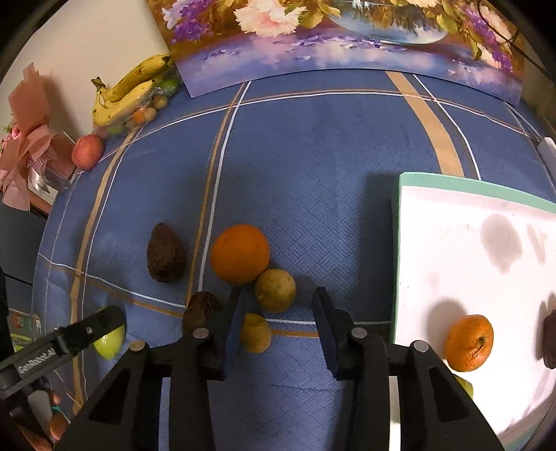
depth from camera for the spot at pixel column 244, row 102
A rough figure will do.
About 22cm.
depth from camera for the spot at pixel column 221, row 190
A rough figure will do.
About 18cm.
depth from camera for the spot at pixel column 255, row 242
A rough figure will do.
About 13cm.
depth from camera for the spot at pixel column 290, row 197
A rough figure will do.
About 16cm.
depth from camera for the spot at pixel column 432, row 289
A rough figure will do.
About 11cm.
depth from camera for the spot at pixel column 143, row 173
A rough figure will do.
About 22cm.
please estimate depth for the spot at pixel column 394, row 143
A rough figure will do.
Looks like 15cm.
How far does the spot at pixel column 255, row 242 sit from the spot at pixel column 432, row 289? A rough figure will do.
roughly 12cm
